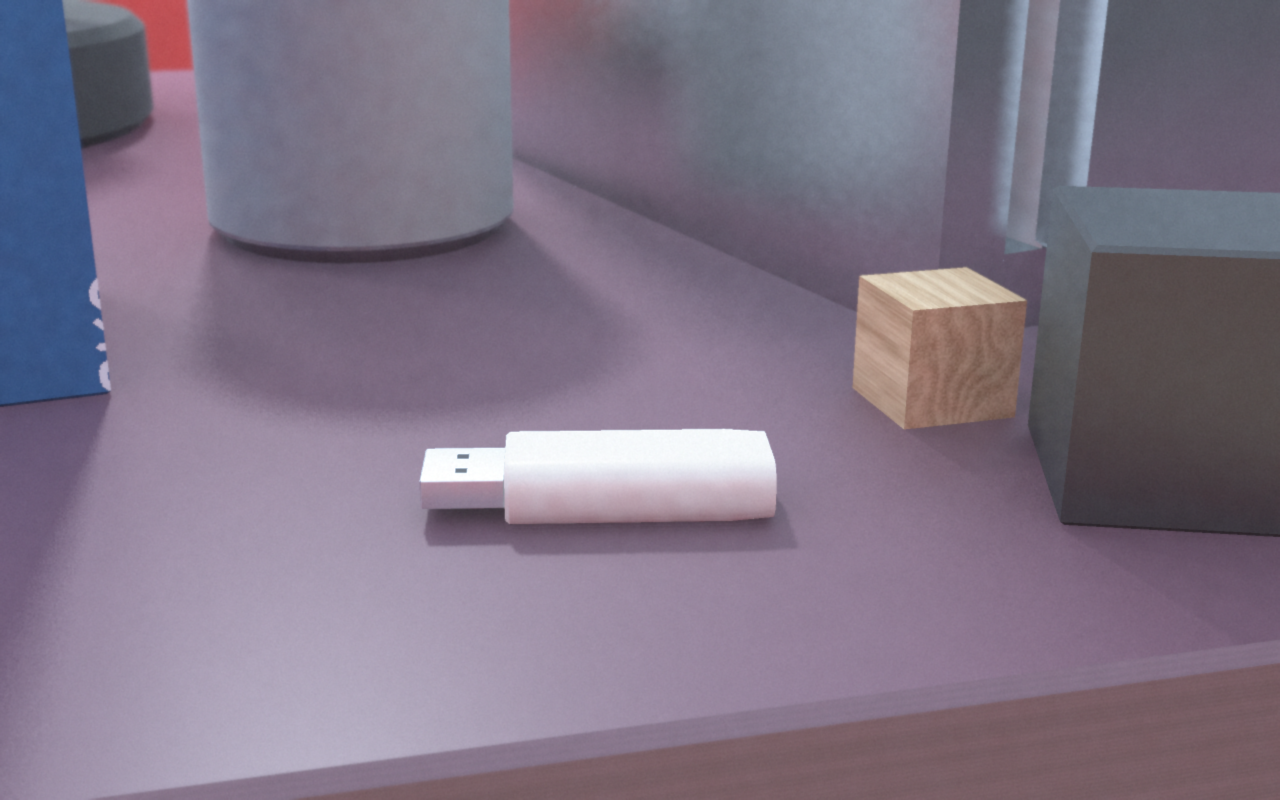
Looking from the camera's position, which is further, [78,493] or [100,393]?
[100,393]

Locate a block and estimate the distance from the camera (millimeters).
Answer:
[938,347], 247 millimeters

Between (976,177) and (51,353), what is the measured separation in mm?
169

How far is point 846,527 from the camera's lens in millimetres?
215

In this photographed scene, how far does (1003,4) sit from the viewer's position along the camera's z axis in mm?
273

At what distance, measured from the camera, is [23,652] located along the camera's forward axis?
18.1cm

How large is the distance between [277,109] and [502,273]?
0.197ft

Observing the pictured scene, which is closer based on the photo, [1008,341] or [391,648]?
[391,648]

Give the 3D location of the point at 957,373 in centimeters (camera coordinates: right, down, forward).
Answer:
(5.3, -0.4, 25.0)

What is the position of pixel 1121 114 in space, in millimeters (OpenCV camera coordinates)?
(90, -53, 280)

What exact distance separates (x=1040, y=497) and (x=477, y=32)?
17.7 centimetres

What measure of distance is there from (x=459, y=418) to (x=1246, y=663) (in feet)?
0.423

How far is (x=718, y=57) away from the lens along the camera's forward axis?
342 millimetres

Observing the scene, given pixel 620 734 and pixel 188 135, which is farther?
pixel 188 135

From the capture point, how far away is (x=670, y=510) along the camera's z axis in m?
0.213

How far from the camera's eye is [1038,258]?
29.8cm

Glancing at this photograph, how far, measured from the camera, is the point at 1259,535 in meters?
0.214

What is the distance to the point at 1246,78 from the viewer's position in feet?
0.962
